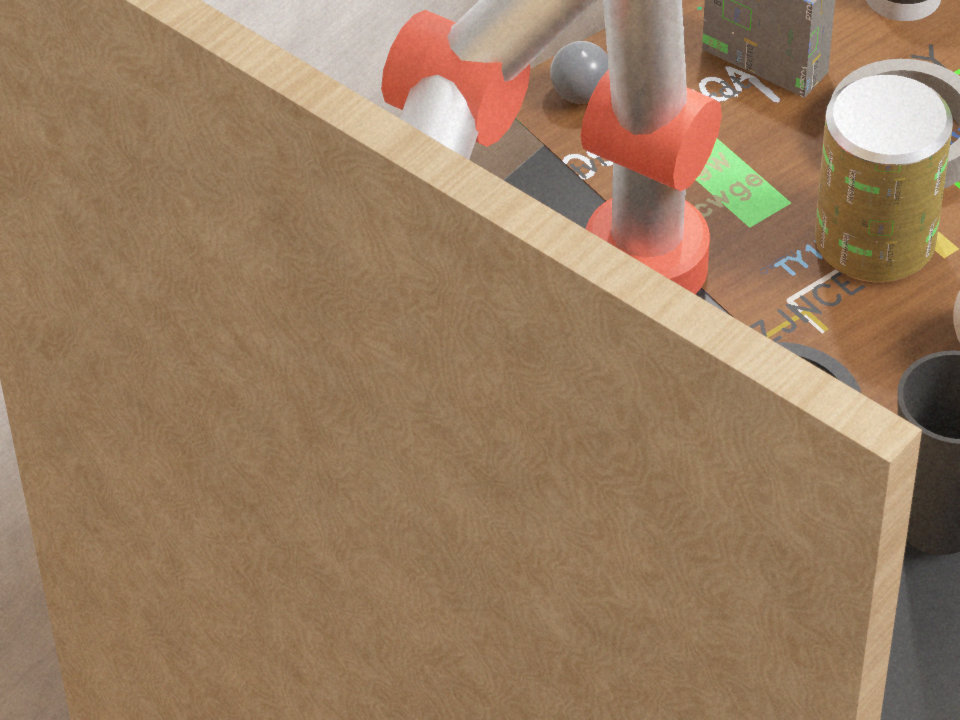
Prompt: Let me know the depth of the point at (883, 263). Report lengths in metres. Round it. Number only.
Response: 1.9

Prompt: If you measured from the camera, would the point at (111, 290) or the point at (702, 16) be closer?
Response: point at (111, 290)

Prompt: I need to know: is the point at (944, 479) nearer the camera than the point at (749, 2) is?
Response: yes

